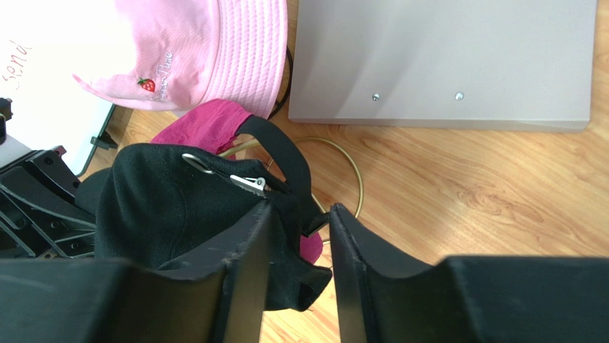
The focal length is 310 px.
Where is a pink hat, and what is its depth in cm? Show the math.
Location: (200, 53)
Edge pixels: (98, 47), (284, 59)
Span in pixels = √((284 − 98)² + (59 − 47)²) = 186 px
True span ≈ 14.9 cm
Distance from the camera = focal length × true span / span in pixels = 310 × 14.9 / 186 = 24.8 cm
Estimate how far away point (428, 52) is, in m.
0.34
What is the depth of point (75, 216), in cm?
28.2
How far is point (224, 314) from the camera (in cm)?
6.7
